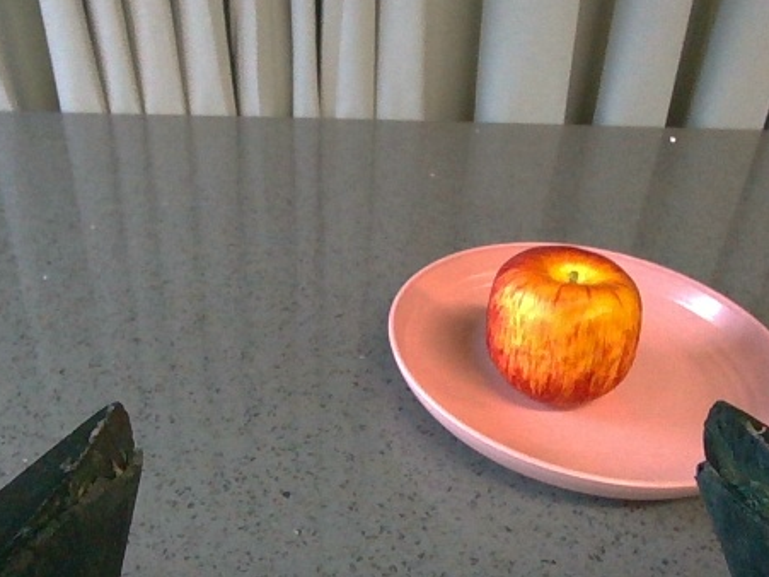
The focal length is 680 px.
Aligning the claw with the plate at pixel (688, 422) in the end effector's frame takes 153 mm right and 153 mm down.
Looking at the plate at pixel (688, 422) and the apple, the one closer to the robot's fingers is the apple.
